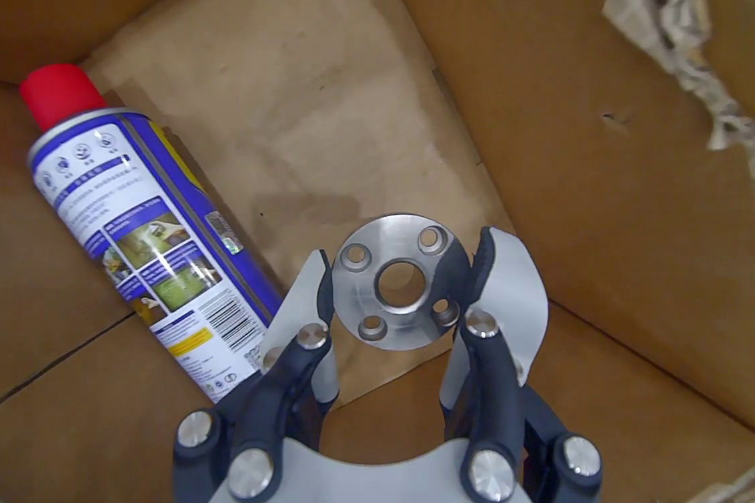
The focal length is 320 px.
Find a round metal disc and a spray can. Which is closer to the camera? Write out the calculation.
Round metal disc: pixel (388, 241), depth ≈ 11.2 cm
Spray can: pixel (113, 177), depth ≈ 13.6 cm
Compare the depths: 11.2 < 13.6
Closer to the camera: round metal disc
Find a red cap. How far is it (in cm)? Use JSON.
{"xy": [57, 91], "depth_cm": 13.8}
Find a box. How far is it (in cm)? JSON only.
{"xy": [341, 69], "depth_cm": 18.7}
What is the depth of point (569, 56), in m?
0.096
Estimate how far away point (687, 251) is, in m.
0.095
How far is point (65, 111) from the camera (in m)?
0.140
